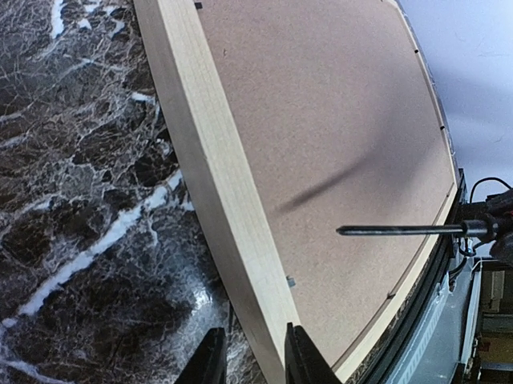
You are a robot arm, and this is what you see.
Q1. Suppose you drive the end effector forward by 0.055 meters. Would you still come up short of the brown backing board seen at [323, 79]?
A1. Yes

Q2. Is the brown backing board seen at [323, 79] on the gripper's right or left side?
A2. right

Q3. wrist cam says up or down from the gripper's centerline for the brown backing board seen at [323, 79]?
A3. up

